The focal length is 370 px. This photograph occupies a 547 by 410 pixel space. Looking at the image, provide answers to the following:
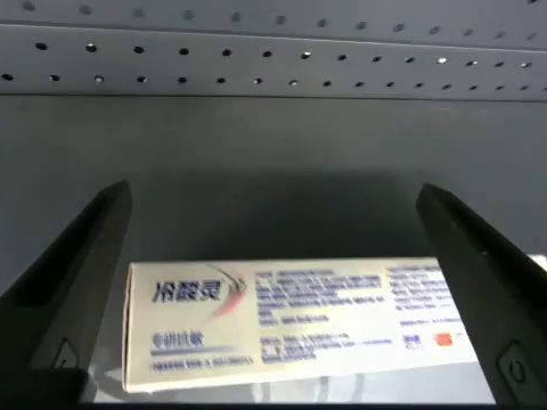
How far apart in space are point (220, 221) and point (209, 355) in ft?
0.322

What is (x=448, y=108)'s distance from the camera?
1.031ft

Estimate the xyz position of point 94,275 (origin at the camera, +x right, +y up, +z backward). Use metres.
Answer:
(-0.046, -0.018, -0.093)

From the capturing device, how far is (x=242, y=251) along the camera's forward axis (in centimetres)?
21.4

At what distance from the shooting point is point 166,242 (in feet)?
0.671

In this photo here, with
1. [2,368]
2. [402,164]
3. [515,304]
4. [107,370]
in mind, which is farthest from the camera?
[402,164]

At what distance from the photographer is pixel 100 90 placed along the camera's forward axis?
0.231 meters

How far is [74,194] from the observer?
20.4 centimetres

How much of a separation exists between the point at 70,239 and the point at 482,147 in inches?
11.87

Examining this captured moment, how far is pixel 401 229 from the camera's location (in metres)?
0.246

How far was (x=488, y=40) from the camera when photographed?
0.272m

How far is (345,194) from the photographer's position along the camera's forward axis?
9.81 inches

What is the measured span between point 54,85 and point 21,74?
18 mm

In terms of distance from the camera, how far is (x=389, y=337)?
14.9cm

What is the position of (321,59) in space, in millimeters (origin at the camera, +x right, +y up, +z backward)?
(32, 96, -252)

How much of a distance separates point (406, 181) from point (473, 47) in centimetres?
10.7

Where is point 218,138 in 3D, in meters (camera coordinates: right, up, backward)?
(-0.036, 0.043, -0.245)

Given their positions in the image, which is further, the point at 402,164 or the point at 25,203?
the point at 402,164

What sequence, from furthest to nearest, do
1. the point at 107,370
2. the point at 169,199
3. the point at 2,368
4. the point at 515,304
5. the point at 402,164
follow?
1. the point at 402,164
2. the point at 169,199
3. the point at 107,370
4. the point at 515,304
5. the point at 2,368

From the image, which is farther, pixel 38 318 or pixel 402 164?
pixel 402 164

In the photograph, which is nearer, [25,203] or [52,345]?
[52,345]

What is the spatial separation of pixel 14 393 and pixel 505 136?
352mm

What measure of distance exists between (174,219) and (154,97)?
0.090 metres
